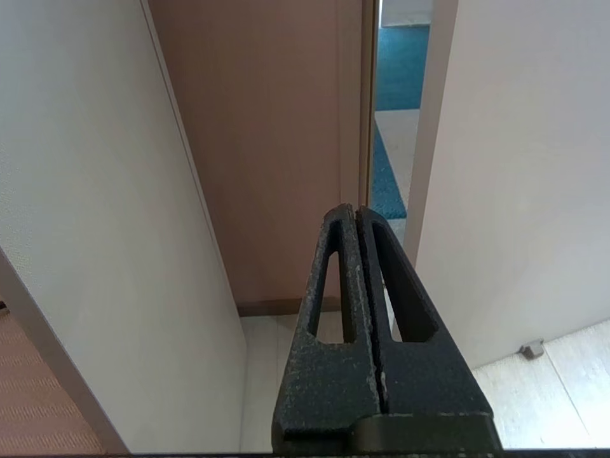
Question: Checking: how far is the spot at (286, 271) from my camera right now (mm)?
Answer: 929 millimetres

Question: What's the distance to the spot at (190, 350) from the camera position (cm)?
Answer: 53.3 centimetres

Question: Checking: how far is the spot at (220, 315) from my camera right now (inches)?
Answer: 27.8 inches

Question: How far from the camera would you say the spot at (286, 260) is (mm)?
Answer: 908 millimetres

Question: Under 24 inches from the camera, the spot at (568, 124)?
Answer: yes

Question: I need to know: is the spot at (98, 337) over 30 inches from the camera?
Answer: no

